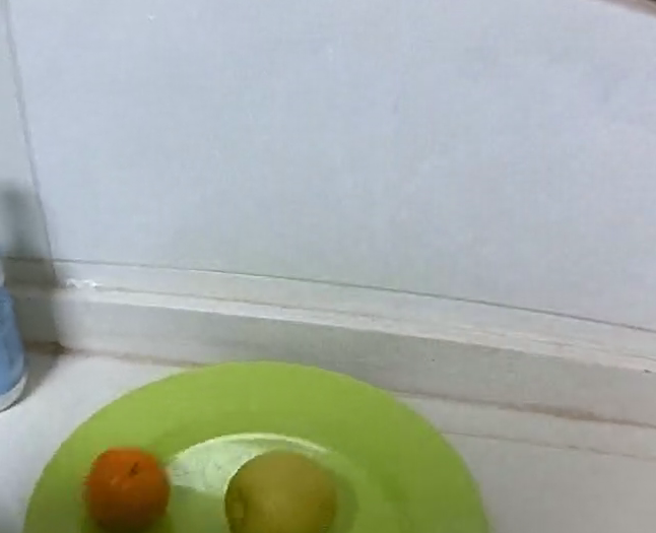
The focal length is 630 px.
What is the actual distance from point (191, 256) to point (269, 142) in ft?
0.293

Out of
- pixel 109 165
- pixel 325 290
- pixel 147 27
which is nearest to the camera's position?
pixel 147 27

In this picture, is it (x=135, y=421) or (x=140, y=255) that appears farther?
(x=140, y=255)

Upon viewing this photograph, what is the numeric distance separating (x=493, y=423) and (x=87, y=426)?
9.40 inches

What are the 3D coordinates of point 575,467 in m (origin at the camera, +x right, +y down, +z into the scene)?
(0.153, 0.110, 0.341)

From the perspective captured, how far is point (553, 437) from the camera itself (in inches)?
14.27

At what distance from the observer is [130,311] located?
1.243 feet

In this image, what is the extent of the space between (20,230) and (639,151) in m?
0.377

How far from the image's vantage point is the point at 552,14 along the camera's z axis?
28.6 centimetres

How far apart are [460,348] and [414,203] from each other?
0.090m

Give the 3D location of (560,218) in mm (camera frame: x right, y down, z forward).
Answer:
(132, -31, 338)

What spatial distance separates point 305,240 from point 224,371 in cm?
8.9

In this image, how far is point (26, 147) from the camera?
13.53 inches

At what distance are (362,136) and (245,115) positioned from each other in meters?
0.062

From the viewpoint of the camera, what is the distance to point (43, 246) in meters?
0.378

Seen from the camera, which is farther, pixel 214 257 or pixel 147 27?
pixel 214 257

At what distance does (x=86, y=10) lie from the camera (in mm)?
302

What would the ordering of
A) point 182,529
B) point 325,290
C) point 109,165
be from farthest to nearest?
1. point 325,290
2. point 109,165
3. point 182,529

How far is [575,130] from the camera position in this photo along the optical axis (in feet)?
1.028

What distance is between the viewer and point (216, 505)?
29.0 cm

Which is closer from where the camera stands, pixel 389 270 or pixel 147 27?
pixel 147 27

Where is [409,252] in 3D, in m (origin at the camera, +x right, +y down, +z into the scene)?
(0.047, -0.009, 0.359)

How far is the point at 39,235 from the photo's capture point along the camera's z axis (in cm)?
37.4
